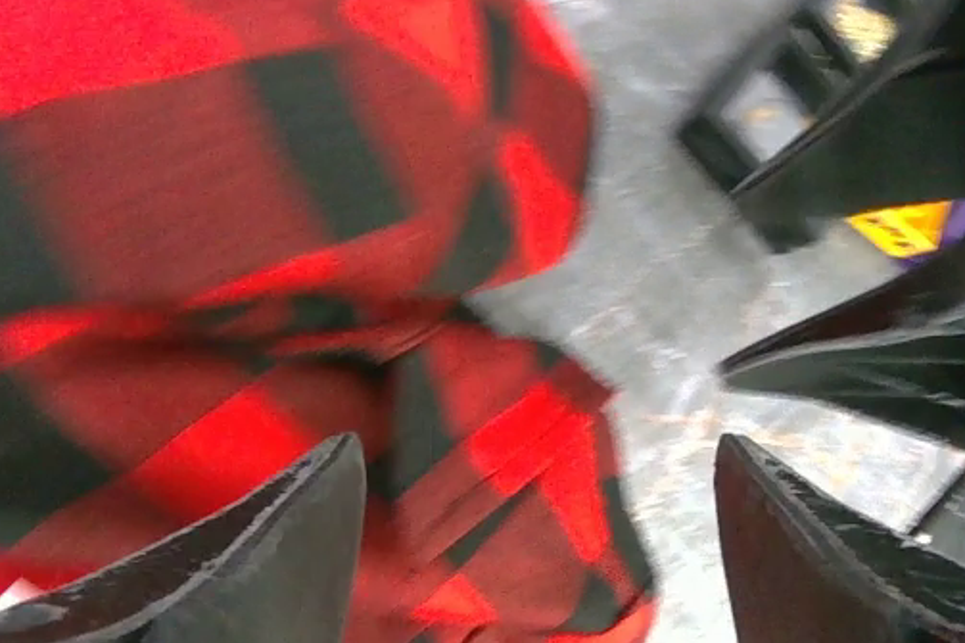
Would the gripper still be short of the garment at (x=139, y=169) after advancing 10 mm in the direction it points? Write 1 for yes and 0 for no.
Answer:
1
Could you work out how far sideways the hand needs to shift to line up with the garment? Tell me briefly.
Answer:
Looks like 63 mm left.
